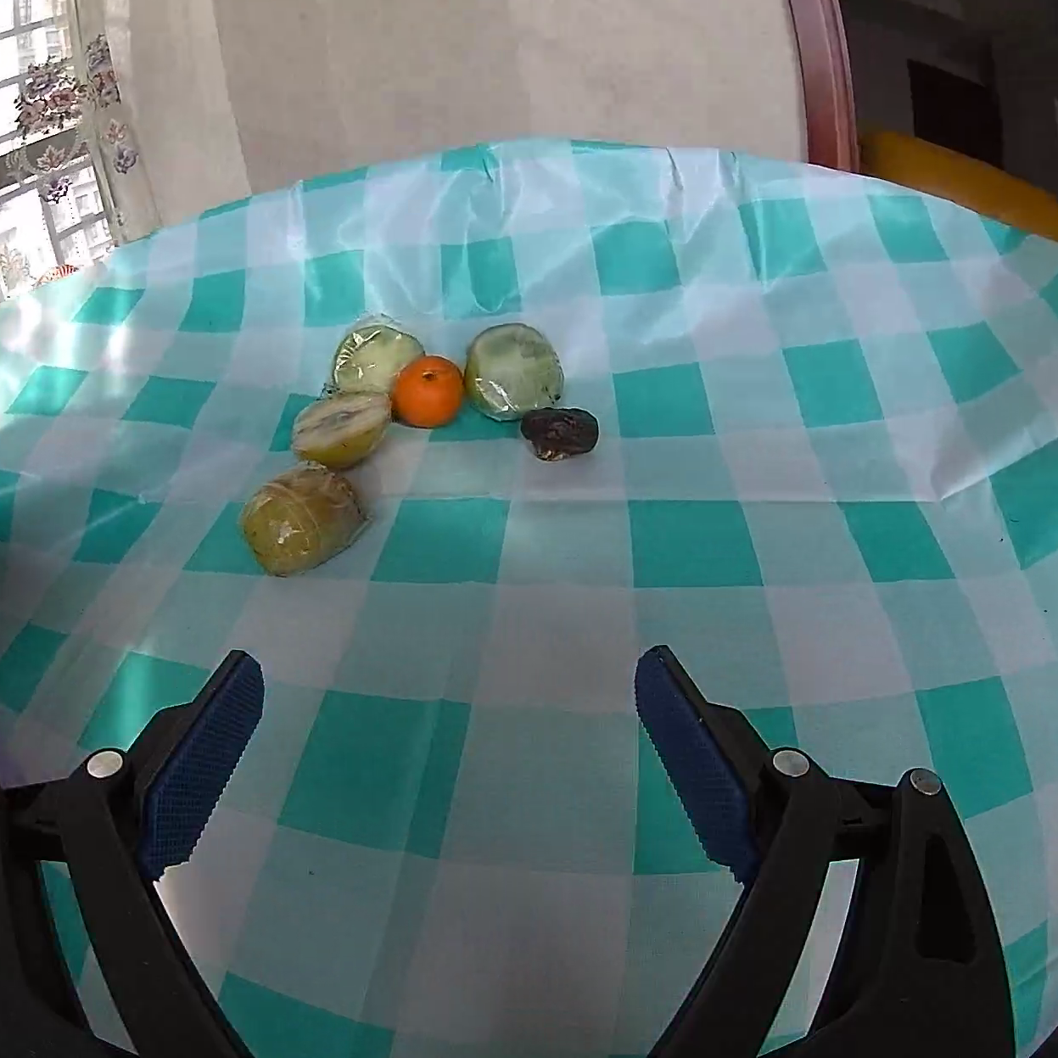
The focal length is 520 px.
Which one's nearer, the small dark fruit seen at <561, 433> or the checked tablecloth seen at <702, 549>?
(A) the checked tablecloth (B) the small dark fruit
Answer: A
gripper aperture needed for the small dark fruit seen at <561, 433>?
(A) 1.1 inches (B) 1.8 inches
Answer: A
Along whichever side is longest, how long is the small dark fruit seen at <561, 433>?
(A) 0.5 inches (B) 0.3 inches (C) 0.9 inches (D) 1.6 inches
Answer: D
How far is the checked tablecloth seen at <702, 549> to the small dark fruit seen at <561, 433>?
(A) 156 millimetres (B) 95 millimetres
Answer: B
